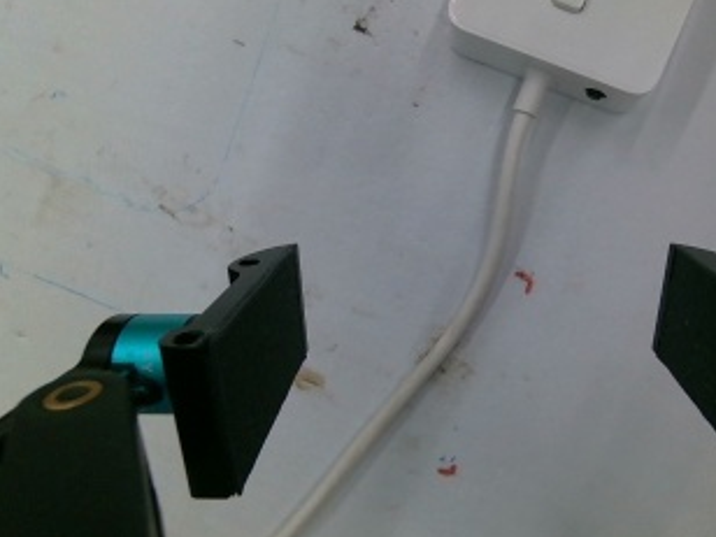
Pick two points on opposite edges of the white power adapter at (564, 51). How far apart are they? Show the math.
Real size ≈ 8.3 cm
Edges: (459, 51), (670, 51)
Size in the image = 670 − 459 = 211 px
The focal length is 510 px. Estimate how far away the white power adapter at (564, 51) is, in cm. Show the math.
Distance = focal length × real size ÷ size in the image = 510 × 8.3 ÷ 211 = 20.1 cm
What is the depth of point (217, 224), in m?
0.239
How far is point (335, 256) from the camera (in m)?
0.235
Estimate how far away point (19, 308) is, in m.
0.252
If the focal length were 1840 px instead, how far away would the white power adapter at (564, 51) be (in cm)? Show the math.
Distance = focal length × real size ÷ size in the image = 1840 × 8.3 ÷ 211 = 72.4 cm
